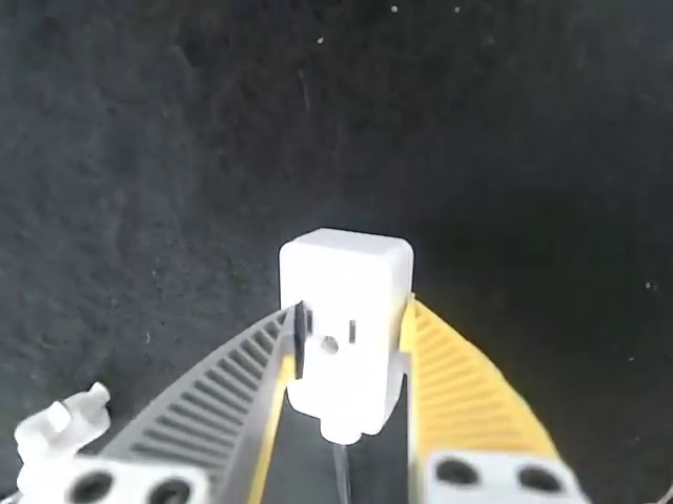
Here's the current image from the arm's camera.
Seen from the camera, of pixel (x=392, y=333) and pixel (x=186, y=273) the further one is pixel (x=186, y=273).
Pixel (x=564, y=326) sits 5.8 inches from the camera.
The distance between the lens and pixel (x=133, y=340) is 6.8 inches.
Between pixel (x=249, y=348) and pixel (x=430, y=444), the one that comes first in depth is pixel (x=430, y=444).
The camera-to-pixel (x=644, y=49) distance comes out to 4.6 inches.
